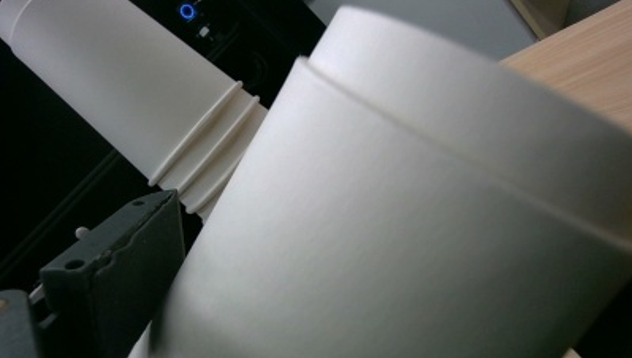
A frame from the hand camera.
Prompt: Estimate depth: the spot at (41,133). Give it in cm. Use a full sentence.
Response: The distance from the camera to the spot at (41,133) is 113.7 centimeters.

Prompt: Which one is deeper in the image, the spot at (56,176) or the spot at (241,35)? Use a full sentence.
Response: Of the spot at (241,35) and the spot at (56,176), the more distant from the viewpoint is the spot at (241,35).

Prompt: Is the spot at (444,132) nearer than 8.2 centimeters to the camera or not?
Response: Yes.

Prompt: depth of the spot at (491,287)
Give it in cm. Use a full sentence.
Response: From the look of it, the spot at (491,287) is 5.1 centimeters from the camera.

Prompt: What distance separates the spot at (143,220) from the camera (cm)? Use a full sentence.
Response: From where the picture was taken, the spot at (143,220) is about 7.4 centimeters away.

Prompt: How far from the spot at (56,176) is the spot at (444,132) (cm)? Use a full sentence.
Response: The real-world distance between the spot at (444,132) and the spot at (56,176) is approximately 142.0 centimeters.

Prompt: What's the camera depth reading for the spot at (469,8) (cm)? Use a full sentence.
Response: From where the picture was taken, the spot at (469,8) is about 144.5 centimeters away.

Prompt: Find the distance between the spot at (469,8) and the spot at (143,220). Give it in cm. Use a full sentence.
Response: Measured in 3D, the distance from the spot at (469,8) to the spot at (143,220) is 169.2 centimeters.

